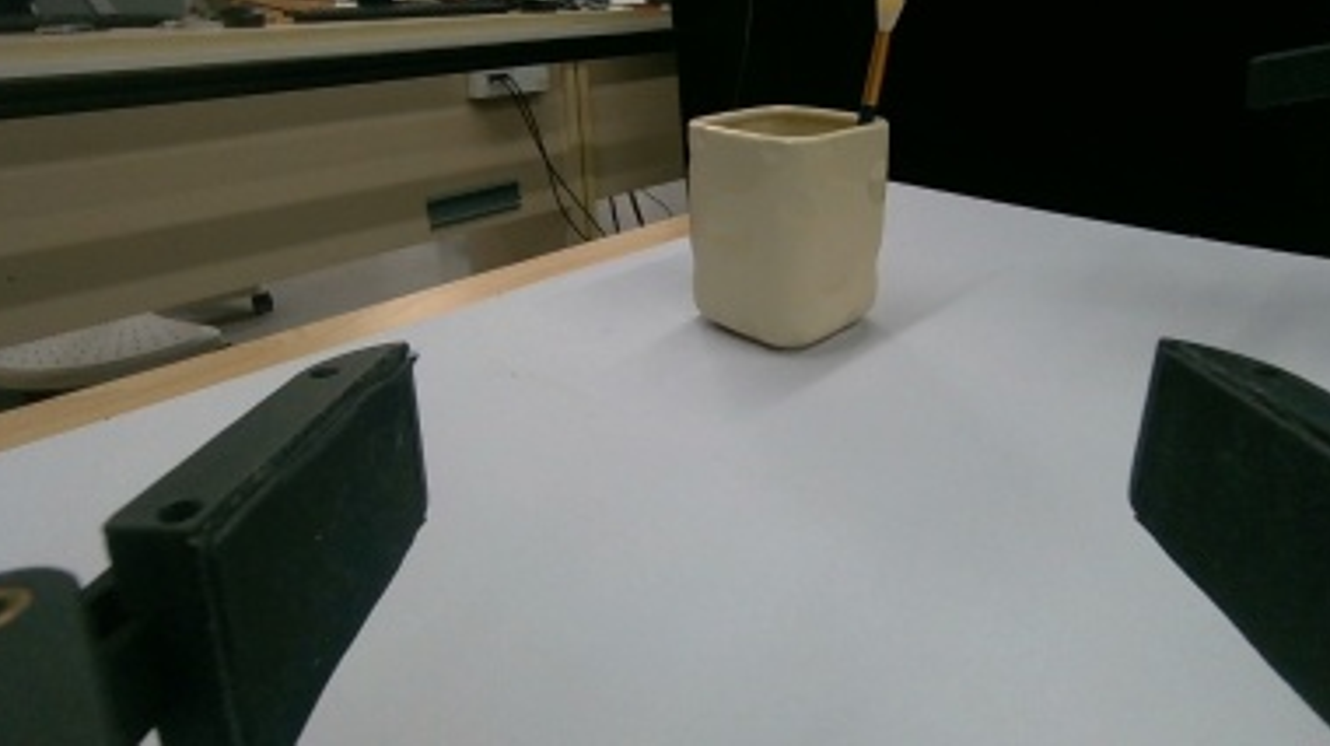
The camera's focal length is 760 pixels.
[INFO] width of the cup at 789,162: 9.6 cm.
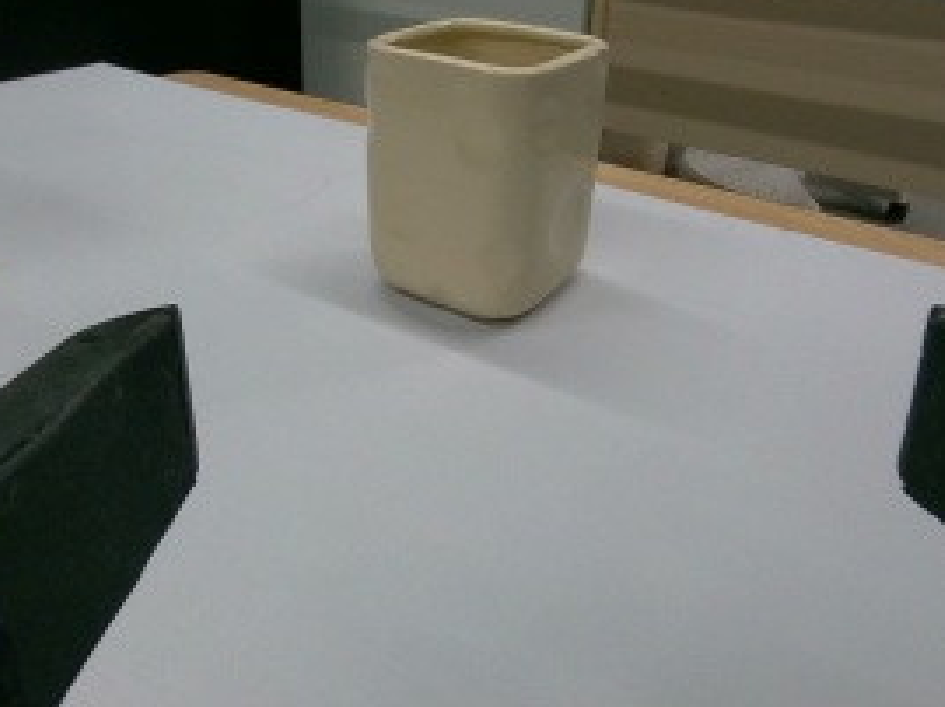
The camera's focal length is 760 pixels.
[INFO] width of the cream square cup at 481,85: 9.2 cm.
